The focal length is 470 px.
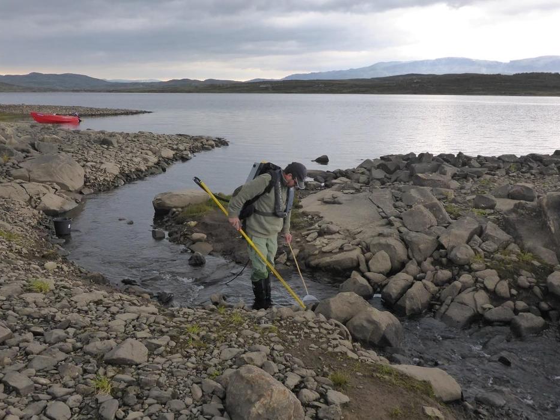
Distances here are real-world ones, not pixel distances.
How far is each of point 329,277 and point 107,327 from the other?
7072 millimetres

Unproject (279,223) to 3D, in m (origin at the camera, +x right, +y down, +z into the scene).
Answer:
(-0.02, 0.28, 9.40)

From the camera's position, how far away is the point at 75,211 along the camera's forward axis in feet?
62.2

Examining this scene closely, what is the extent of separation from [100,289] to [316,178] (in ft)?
56.5

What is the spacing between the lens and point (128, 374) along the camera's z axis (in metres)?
6.02

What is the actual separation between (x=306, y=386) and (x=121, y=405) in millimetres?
2340

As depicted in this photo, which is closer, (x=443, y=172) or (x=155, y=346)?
(x=155, y=346)

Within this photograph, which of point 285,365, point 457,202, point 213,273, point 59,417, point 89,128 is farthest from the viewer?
point 89,128

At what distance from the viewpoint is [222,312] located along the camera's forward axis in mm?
8564

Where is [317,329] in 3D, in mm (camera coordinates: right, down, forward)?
(648, 2065, 8119)

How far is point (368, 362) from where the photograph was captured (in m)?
7.41

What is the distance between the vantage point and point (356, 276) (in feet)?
39.3

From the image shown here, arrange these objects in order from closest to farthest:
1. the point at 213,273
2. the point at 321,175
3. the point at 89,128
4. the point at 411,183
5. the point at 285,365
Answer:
the point at 285,365, the point at 213,273, the point at 411,183, the point at 321,175, the point at 89,128

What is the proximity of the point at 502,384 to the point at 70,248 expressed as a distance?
40.7ft

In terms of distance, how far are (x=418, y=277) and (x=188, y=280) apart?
6.00 metres

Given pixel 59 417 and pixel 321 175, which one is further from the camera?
pixel 321 175

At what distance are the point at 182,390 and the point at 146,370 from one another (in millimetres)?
659

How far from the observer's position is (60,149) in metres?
27.0

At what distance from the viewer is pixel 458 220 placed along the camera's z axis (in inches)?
537

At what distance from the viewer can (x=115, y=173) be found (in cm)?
2519

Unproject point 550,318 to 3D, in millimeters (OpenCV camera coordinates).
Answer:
(6059, 2422, 10602)

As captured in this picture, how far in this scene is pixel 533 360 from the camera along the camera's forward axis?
9.06 meters

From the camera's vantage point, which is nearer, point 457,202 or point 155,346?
point 155,346
